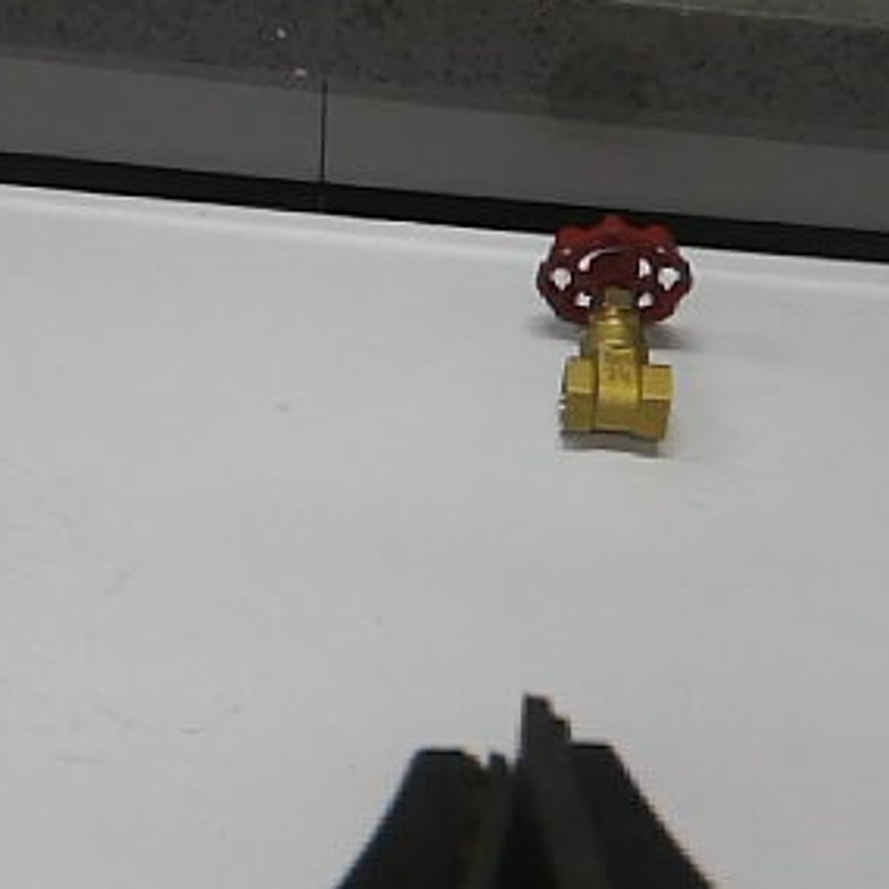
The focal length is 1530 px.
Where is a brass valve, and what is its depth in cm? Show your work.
Pixel: (612, 276)
Endpoints: (590, 432), (623, 223)
Span in pixels = √((623 − 590)² + (432 − 223)²) = 212 px
True span ≈ 7.1 cm
Depth = focal length × true span ÷ span in pixels = 1530 × 7.1 ÷ 212 = 51.2 cm
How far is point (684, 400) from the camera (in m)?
0.514
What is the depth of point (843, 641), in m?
0.439
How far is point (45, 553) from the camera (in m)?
0.436
